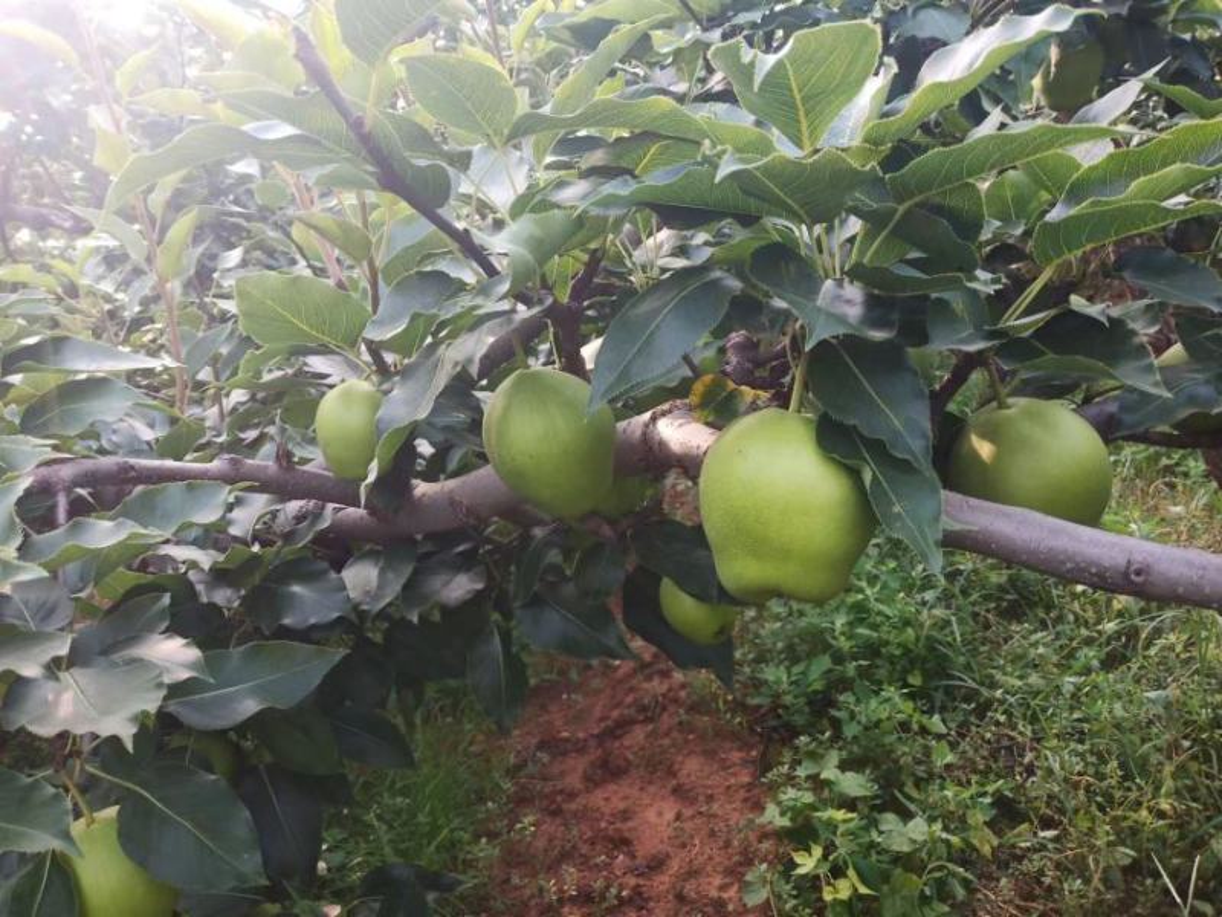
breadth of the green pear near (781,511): 7 centimeters
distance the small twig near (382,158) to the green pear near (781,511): 24 centimeters
